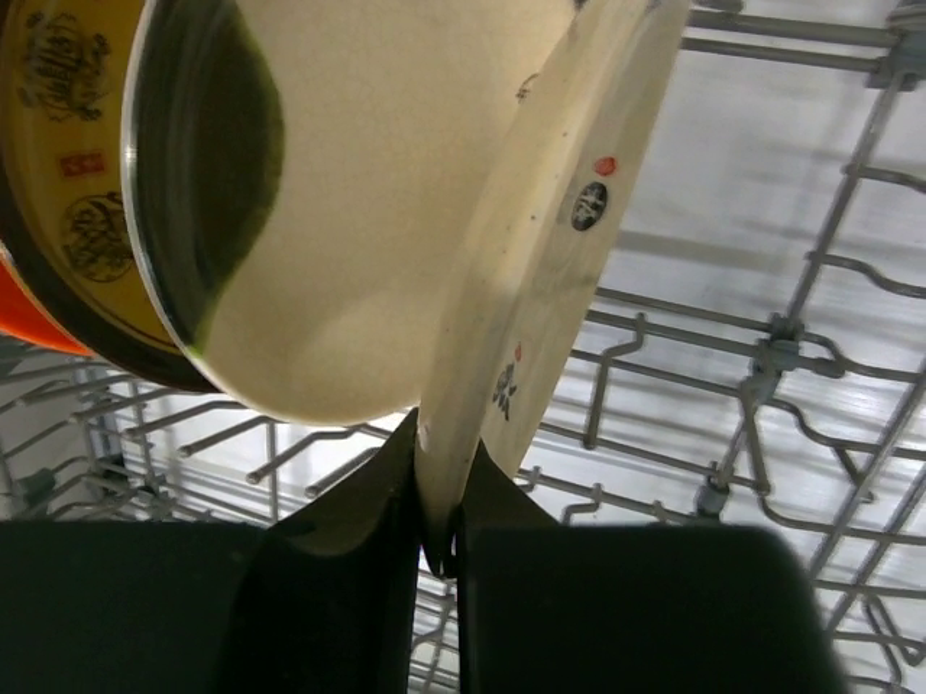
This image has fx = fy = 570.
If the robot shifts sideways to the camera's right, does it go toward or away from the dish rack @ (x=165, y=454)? away from
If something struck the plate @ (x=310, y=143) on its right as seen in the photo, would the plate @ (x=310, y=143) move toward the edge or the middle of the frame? the edge
